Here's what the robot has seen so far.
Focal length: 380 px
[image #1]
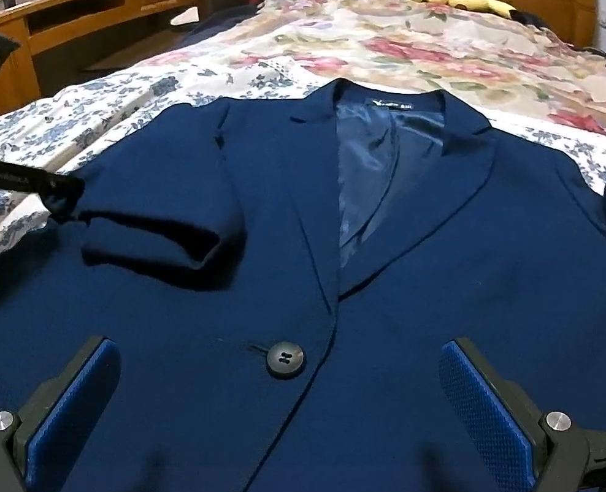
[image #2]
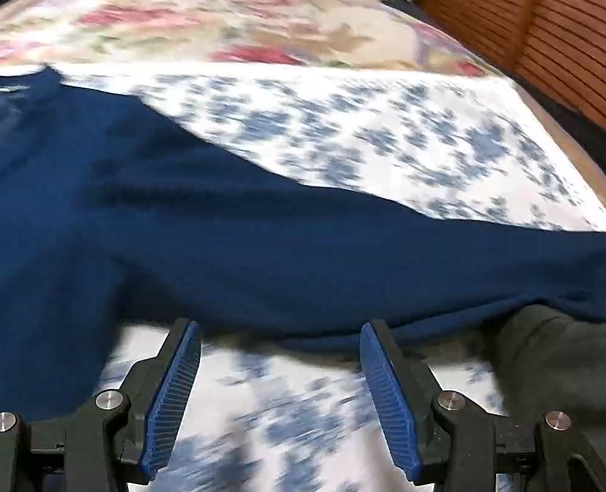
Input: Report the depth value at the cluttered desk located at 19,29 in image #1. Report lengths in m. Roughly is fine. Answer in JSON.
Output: {"value_m": 0.79}
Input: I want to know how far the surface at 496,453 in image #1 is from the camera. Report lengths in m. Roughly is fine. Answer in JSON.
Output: {"value_m": 0.07}
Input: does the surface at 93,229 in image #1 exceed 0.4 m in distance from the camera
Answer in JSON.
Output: {"value": false}
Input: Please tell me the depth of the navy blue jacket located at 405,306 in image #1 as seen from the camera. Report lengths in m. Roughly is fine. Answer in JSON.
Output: {"value_m": 0.18}
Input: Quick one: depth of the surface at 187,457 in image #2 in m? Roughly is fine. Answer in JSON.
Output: {"value_m": 0.13}
